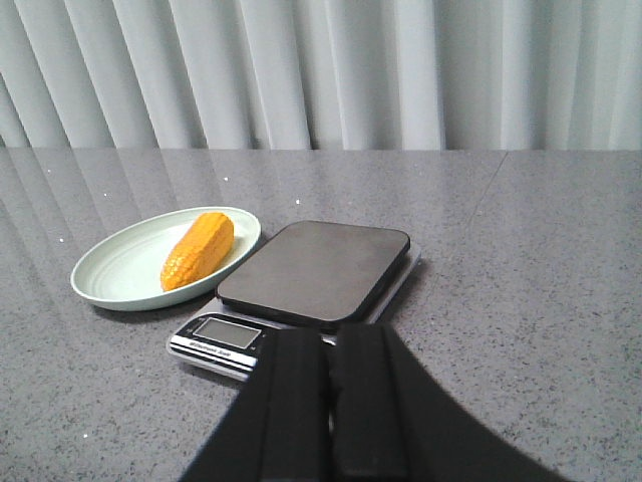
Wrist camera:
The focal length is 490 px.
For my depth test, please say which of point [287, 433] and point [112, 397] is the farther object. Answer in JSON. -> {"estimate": "point [112, 397]"}
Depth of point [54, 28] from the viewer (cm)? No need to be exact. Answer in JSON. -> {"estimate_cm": 95}
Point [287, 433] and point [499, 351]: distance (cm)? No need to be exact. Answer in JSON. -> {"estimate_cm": 32}
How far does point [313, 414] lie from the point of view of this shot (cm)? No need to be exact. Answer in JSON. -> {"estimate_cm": 8}
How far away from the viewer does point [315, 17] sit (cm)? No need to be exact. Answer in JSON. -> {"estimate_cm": 76}
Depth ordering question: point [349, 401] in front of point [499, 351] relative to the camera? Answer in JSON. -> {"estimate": true}
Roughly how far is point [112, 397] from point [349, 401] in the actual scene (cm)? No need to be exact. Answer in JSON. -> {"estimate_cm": 35}
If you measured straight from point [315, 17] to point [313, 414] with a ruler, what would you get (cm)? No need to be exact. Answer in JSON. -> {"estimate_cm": 77}
